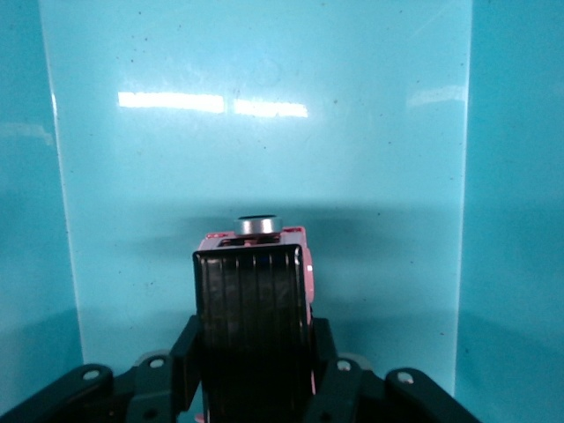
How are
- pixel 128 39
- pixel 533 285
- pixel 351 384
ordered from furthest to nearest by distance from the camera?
pixel 128 39 → pixel 533 285 → pixel 351 384

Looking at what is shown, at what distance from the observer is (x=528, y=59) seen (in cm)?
14.4

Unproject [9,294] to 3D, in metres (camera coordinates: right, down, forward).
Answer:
(-0.118, 0.035, 0.145)

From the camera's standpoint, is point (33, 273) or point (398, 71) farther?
point (398, 71)

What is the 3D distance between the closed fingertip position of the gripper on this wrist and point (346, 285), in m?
0.058

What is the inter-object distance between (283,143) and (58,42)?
0.400 ft

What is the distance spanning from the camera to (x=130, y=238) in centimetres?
18.3

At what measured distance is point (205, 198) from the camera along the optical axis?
182mm

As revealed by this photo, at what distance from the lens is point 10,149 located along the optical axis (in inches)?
5.78

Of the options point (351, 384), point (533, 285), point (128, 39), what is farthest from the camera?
point (128, 39)

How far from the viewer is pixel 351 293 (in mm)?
194

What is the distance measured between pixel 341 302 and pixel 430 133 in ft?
0.348

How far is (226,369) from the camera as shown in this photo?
0.130 metres

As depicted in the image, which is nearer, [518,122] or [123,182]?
[518,122]

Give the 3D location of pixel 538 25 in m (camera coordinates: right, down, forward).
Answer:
(0.104, -0.077, 0.139)

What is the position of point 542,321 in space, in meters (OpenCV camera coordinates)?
(0.109, 0.046, 0.143)

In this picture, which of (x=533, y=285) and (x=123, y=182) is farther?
(x=123, y=182)

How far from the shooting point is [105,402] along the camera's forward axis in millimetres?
103

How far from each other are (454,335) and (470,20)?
175 mm

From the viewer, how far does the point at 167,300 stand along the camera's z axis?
188 millimetres

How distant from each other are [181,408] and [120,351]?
0.091 m

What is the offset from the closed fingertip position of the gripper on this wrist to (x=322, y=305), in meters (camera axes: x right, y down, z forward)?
(0.032, -0.007, 0.030)

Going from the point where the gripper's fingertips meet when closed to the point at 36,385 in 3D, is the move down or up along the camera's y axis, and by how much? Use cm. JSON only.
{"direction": "down", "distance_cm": 2.1}

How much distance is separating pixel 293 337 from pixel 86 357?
0.443ft

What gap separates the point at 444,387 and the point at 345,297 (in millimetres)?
86

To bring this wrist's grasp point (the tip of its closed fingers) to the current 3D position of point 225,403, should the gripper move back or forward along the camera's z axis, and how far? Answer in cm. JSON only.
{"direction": "back", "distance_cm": 3.4}

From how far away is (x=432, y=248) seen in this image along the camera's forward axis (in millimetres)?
194
